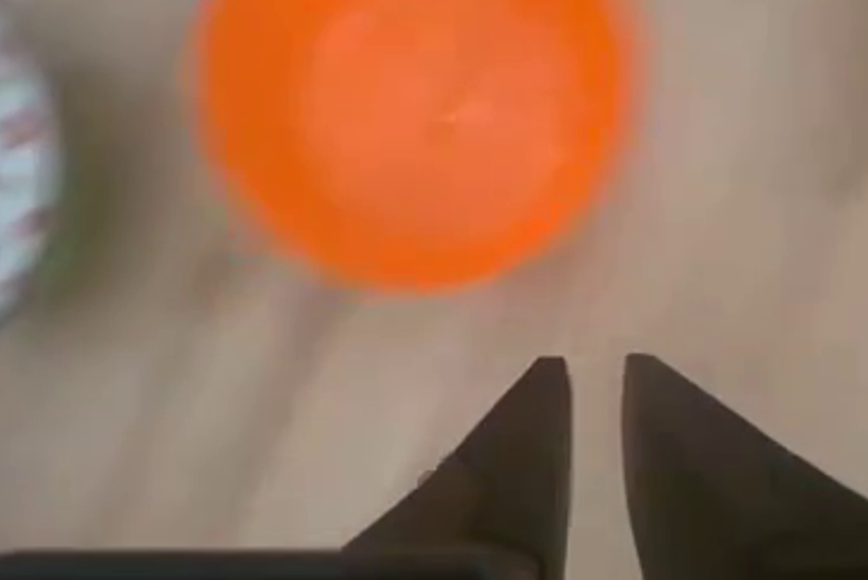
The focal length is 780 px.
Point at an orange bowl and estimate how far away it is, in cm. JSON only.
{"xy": [418, 63], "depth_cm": 24.2}
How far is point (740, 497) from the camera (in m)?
0.066
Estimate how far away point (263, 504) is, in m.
0.245
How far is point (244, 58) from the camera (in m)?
0.216
